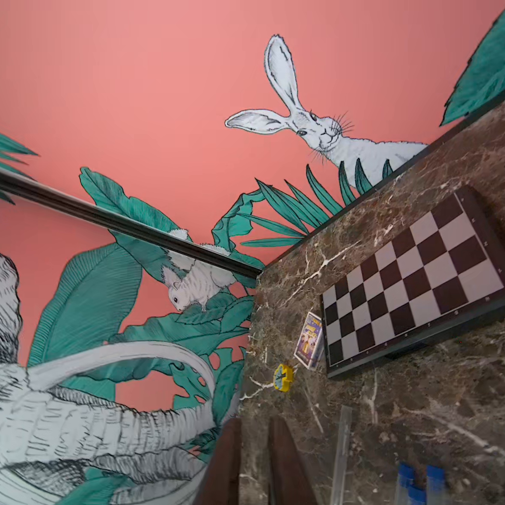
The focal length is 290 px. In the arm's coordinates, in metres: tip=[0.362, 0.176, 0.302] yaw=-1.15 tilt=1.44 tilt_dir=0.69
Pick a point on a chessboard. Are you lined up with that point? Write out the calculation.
Chessboard: at (438, 283)
Going straight down, the gripper lands: right of the picture
Gap right in the picture: about -0.036 m
Gap up in the picture: about 0.192 m
Picture right, in the arm's axes = (cos(yaw), sin(yaw)) = (cos(-1.15), sin(-1.15)) = (0.408, -0.913)
Picture up, in the arm's axes = (-sin(yaw), cos(yaw)) = (0.913, 0.408)
Move = gap right * picture right + gap up * picture up = -0.036 * (0.408, -0.913) + 0.192 * (0.913, 0.408) = (0.161, 0.111) m
Target = tip + move = (0.362, 0.176) + (0.161, 0.111) = (0.523, 0.287) m
Length of the move = sqrt(0.161^2 + 0.111^2) = 0.196 m
Lined up (within 0.02 m)? 0.196 >= 0.02, so no
